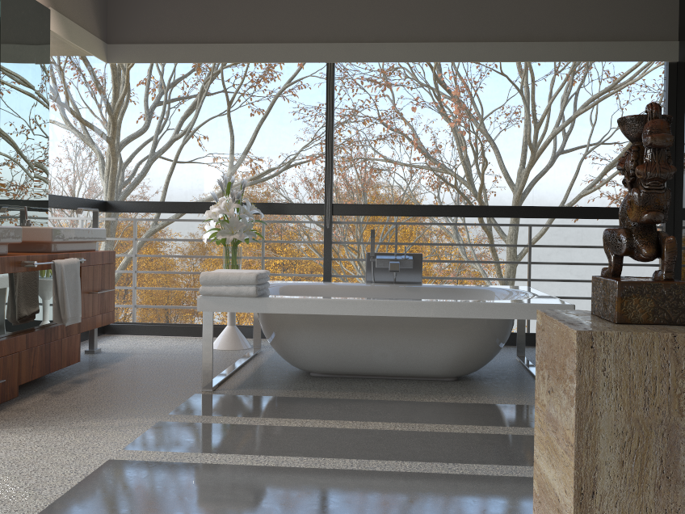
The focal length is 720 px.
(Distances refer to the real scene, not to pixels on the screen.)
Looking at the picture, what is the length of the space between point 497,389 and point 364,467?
157 cm

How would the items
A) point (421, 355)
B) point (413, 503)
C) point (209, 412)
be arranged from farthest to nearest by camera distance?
point (421, 355), point (209, 412), point (413, 503)

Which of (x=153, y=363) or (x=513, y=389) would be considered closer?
(x=513, y=389)

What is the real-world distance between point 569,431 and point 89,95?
7.39 meters

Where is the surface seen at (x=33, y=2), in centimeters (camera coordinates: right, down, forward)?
(-196, -161, 451)

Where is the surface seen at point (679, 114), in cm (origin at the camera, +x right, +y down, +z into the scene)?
(251, -106, 531)

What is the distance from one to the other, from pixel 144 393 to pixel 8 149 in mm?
1754

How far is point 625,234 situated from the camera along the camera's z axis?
1.25 m

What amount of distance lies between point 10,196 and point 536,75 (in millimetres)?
5383

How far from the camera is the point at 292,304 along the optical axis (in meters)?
3.75

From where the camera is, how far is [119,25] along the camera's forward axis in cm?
571

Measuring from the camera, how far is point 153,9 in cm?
568

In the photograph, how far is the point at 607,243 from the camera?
4.27ft

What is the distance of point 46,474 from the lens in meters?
2.47

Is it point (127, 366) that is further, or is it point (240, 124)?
point (240, 124)

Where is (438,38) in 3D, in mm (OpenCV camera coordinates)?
(740, -1688, 5500)

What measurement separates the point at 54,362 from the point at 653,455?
3553 millimetres

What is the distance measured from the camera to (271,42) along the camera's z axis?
18.4 feet

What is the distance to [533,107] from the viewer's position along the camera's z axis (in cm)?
1715

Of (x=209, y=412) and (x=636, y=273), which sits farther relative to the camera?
(x=636, y=273)

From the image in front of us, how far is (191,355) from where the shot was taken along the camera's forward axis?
4.91 metres

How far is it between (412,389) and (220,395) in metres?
1.04

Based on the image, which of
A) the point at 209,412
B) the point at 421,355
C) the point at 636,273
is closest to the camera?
the point at 209,412
